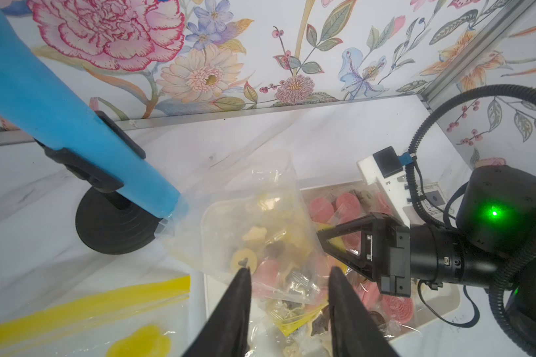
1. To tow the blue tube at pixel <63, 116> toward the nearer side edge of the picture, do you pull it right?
no
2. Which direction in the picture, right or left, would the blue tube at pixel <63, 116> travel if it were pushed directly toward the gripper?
right
